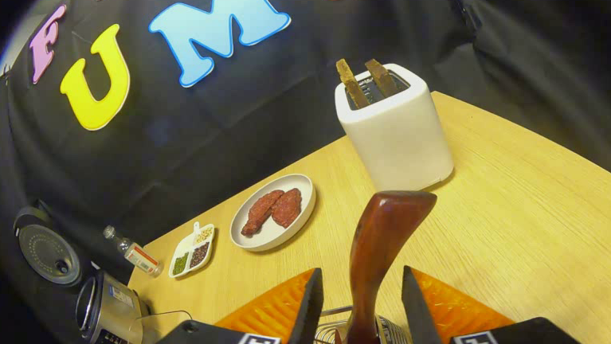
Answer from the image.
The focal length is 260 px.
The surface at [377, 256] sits 10.1 cm from the camera.
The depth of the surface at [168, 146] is 71.7 cm.
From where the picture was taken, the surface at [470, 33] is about 56.3 cm away.
